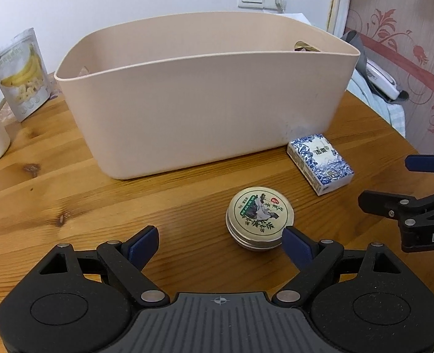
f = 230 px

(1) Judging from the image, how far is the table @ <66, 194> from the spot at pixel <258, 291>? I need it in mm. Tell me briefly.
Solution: Straight line: 206 mm.
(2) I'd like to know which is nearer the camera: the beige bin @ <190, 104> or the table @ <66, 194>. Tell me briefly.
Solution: The beige bin is closer to the camera.
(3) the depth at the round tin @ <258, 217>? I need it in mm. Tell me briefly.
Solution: Its depth is about 170 mm.
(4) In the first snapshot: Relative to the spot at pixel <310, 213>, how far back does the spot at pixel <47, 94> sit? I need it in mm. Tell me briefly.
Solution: 146 mm more distance.
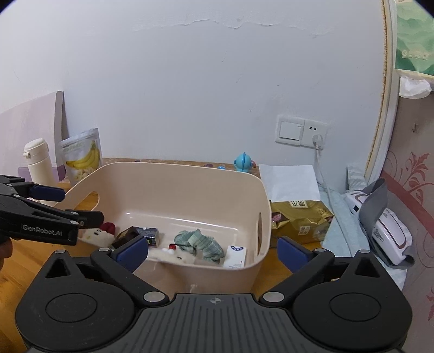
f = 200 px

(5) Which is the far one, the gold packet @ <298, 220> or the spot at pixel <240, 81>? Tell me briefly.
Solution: The spot at pixel <240, 81> sits farther back.
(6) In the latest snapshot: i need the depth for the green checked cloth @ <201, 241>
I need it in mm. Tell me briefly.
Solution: The depth is 270 mm.
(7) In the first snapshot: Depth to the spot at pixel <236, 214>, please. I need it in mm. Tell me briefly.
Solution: That's 172 mm.
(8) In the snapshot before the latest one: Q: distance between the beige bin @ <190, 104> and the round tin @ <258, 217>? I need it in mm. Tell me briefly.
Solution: Looks like 97 mm.
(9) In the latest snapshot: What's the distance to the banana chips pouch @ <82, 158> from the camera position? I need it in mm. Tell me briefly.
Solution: About 455 mm.
